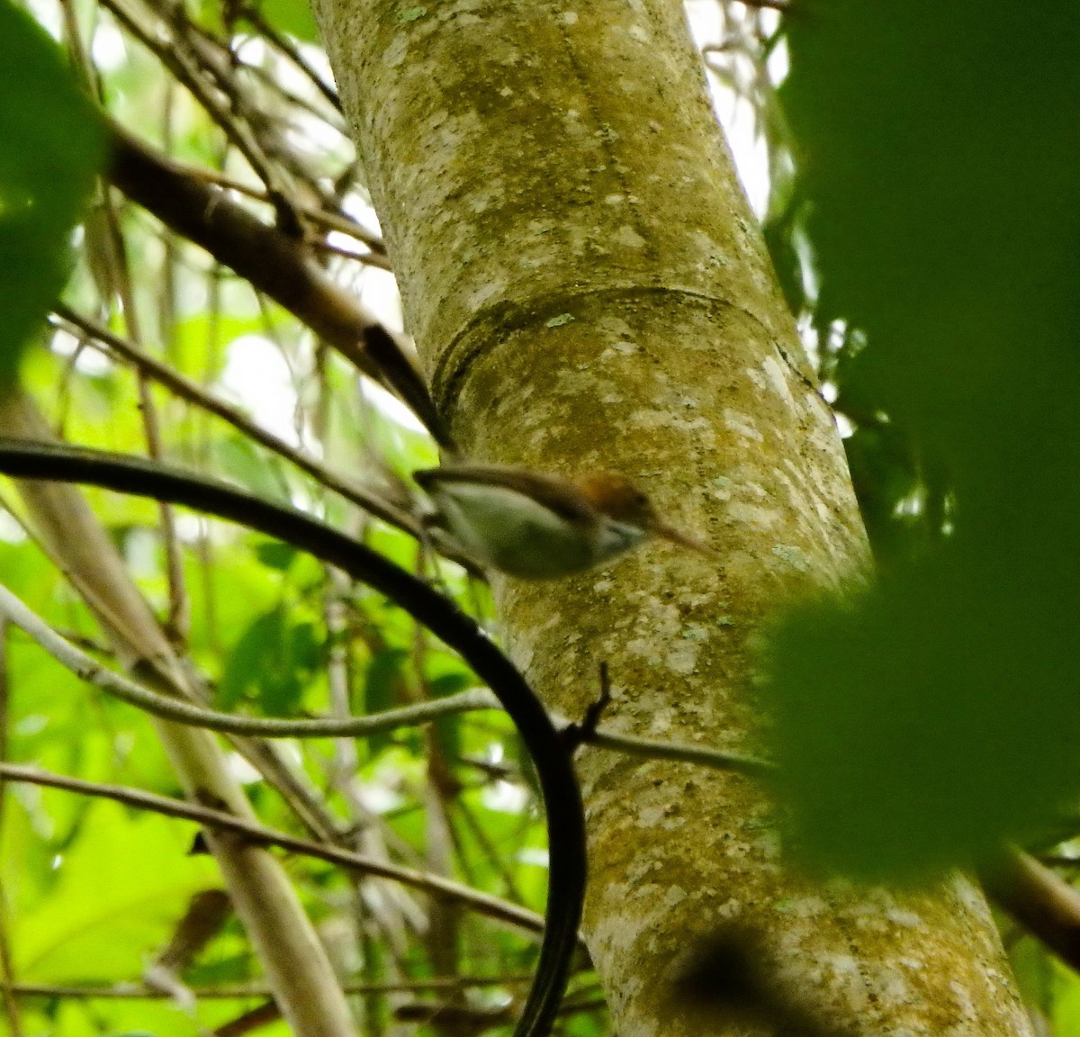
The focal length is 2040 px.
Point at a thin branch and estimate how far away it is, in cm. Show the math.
Position in the image: (263, 989)
Edge pixels: (16, 994), (530, 977)
Apparent size = √((530 - 16)² + (994 - 977)²) = 514 px
Real size ≈ 18.4 cm
Distance from the camera = focal length · real size / apparent size = 2040 · 18.4 / 514 = 73.0 cm
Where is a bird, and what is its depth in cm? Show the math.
Position in the image: (540, 517)
Edge pixels: (432, 506), (708, 551)
Apparent size = √((708 - 432)² + (551 - 506)²) = 280 px
Real size ≈ 7.0 cm
Distance from the camera = focal length · real size / apparent size = 2040 · 7.0 / 280 = 51.0 cm
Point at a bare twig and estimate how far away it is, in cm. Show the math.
Position in the image: (239, 420)
Edge pixels: (58, 307), (421, 534)
Apparent size = √((421 - 58)² + (534 - 307)²) = 428 px
Real size ≈ 14.7 cm
Distance from the camera = focal length · real size / apparent size = 2040 · 14.7 / 428 = 70.1 cm
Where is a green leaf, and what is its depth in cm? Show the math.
Position in the image: (109, 898)
Edge pixels: (27, 978), (189, 825)
Apparent size = √((189 - 27)² + (978 - 825)²) = 223 px
Real size ≈ 9.0 cm
Distance from the camera = focal length · real size / apparent size = 2040 · 9.0 / 223 = 82.3 cm
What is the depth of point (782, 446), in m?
0.522
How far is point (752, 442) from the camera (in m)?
0.515
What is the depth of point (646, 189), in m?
0.553
